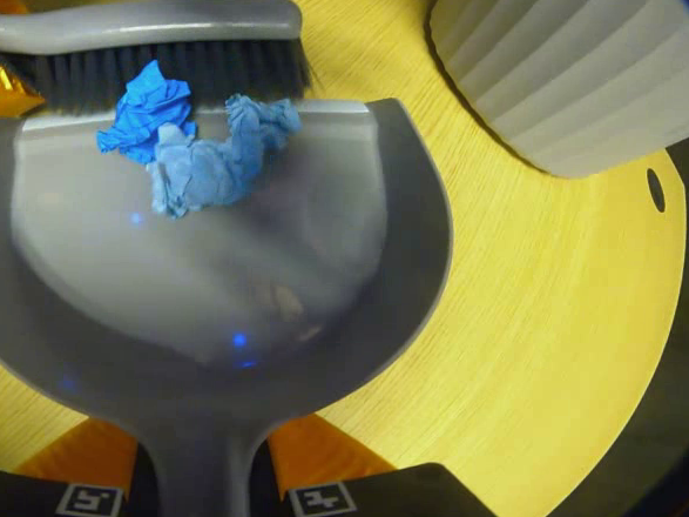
- Ranking the dustpan handle at (204, 515) and the surface at (447, 295) by distance from the camera, which comes out farther?
- the surface at (447, 295)
- Find the distance between the dustpan handle at (204, 515) and the surface at (461, 150).
- 23.1 cm
- how far away is the surface at (383, 149) from the camera in this shot
- 17.9 cm
- Okay, the surface at (290, 438) versus the surface at (107, 330): which one's closer to the camera?
- the surface at (290, 438)
- How far is the surface at (276, 497) located from the surface at (290, 438)?
- 3.0 cm
- In the actual world, the surface at (107, 330) is how far from the surface at (383, 149)?
- 15.8 cm
- Which object has the greater depth, the surface at (276, 497) or the surface at (488, 140)?
- the surface at (488, 140)
- How much distance separates the camera from the surface at (461, 150)?
- 21.7 cm
